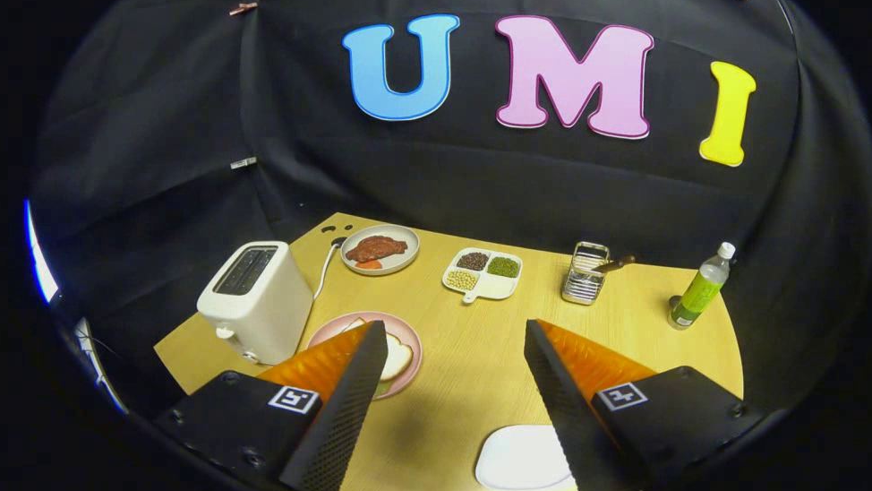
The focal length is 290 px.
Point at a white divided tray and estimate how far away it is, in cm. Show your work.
Position in the image: (493, 288)
Edges: (445, 269), (517, 284)
Size in the image = sqrt((517 - 445)**2 + (284 - 269)**2) = 74 px
Physical size ~ 15.7 cm
Depth = focal length * physical size / size in the image = 290 * 15.7 / 74 = 61.5 cm
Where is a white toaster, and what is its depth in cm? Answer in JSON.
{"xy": [255, 301], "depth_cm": 32.9}
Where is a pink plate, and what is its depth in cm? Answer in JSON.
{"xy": [398, 328], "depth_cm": 46.8}
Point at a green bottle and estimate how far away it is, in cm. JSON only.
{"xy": [688, 301], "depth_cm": 38.1}
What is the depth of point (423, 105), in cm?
66.1
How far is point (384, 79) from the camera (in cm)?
65.4
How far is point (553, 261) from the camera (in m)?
0.660
